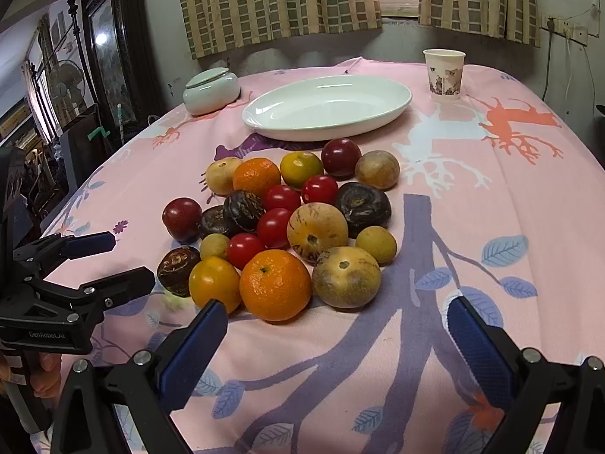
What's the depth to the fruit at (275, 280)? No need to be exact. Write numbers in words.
one hundred forty-seven millimetres
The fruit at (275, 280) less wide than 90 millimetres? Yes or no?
yes
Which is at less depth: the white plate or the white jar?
the white plate
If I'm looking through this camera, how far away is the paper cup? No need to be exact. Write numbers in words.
three hundred forty-two millimetres
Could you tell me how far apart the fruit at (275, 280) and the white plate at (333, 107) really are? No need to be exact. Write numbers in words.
three hundred thirty-nine millimetres
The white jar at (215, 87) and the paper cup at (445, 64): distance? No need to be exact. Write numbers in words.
four hundred fifty-eight millimetres
